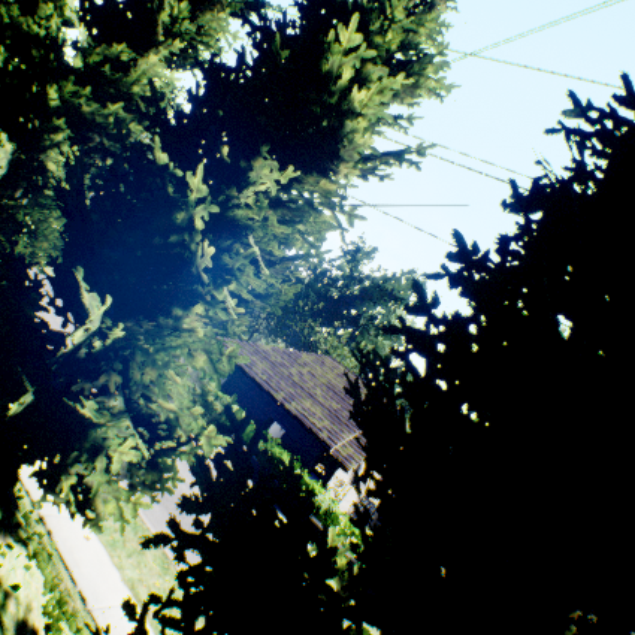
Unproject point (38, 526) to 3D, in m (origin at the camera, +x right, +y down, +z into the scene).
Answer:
(-4.33, 3.20, 7.56)

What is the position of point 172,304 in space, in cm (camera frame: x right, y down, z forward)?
(-196, -19, 637)

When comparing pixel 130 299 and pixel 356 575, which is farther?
pixel 130 299

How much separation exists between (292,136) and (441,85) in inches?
119

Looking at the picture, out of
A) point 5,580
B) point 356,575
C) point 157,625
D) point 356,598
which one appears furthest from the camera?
point 157,625

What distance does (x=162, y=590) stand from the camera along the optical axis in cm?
893

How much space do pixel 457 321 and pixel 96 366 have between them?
4.41 meters

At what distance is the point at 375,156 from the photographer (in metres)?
7.78

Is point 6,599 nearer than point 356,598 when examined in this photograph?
No

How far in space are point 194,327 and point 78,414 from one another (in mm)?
1691

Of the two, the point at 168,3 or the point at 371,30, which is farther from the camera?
the point at 168,3

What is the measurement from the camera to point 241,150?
22.9 ft

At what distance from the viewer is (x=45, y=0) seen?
1249cm

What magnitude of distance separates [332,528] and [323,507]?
633 inches

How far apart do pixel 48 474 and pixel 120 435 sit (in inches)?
41.9

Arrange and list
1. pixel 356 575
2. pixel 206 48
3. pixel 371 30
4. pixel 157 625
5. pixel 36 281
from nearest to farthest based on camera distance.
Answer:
pixel 356 575 < pixel 36 281 < pixel 371 30 < pixel 157 625 < pixel 206 48

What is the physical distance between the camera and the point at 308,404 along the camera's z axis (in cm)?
2806

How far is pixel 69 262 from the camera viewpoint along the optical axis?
635 cm

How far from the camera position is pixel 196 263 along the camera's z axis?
229 inches

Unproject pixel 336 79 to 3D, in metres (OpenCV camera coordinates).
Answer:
(0.29, -3.43, 6.58)

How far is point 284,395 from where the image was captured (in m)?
28.0

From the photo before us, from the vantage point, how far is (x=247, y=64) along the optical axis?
275 inches

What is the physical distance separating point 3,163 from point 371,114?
22.8 ft
